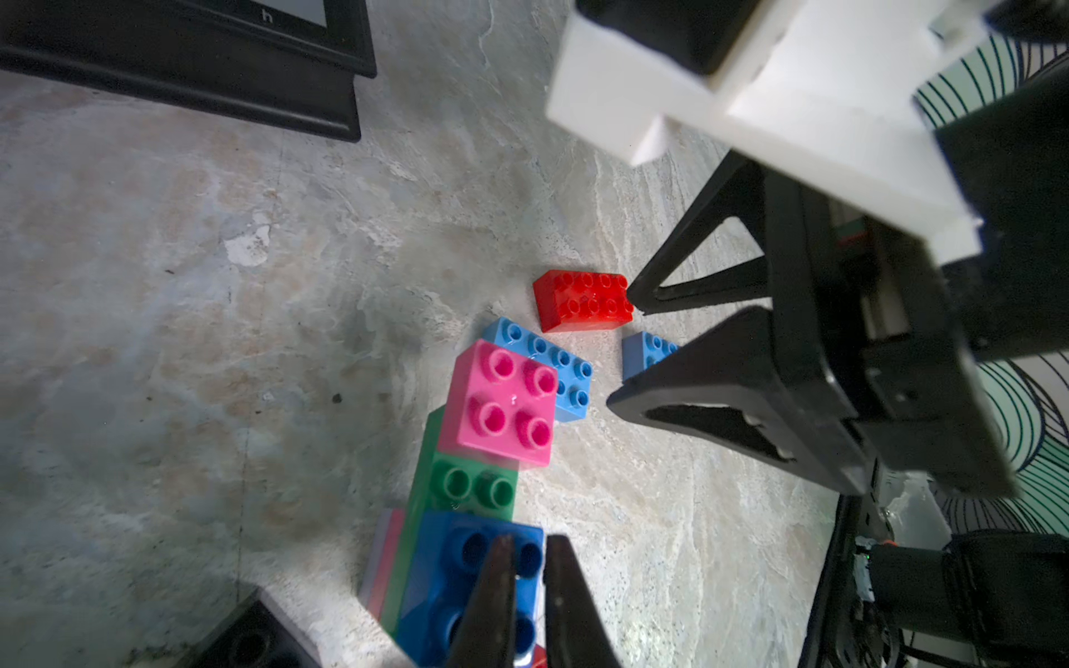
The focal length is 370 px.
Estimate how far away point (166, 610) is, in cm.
11.8
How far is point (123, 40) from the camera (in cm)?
13.6
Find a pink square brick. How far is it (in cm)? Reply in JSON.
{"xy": [503, 388], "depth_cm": 11.1}
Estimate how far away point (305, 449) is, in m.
0.149
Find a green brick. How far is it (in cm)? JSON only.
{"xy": [454, 483], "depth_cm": 10.8}
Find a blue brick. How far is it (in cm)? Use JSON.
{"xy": [573, 379], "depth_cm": 20.8}
